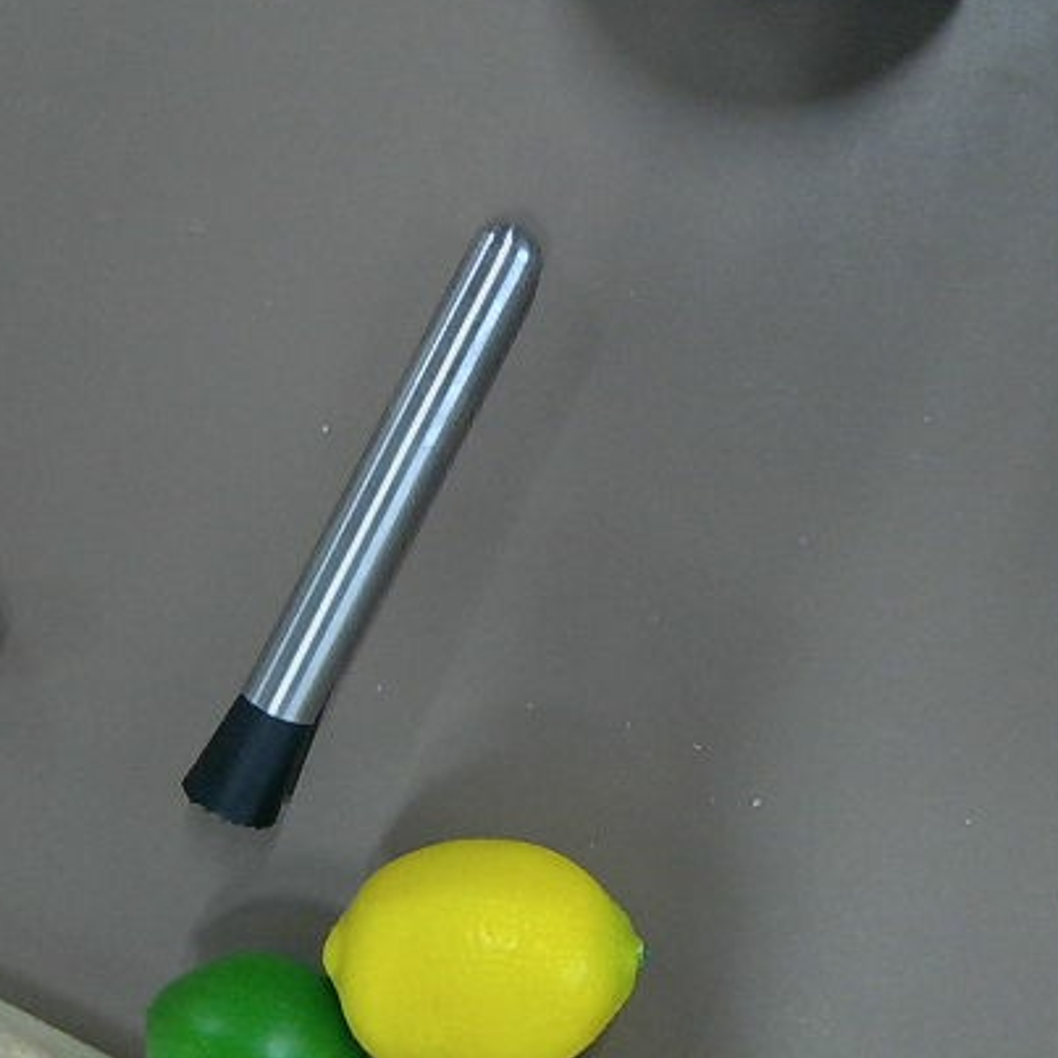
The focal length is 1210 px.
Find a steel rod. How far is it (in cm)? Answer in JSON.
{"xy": [368, 529], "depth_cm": 38.3}
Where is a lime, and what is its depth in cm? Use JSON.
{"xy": [261, 1027], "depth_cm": 35.2}
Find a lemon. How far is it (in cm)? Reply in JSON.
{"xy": [484, 964], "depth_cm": 33.1}
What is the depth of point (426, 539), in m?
0.400
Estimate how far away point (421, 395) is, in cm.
38.4
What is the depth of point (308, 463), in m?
0.407
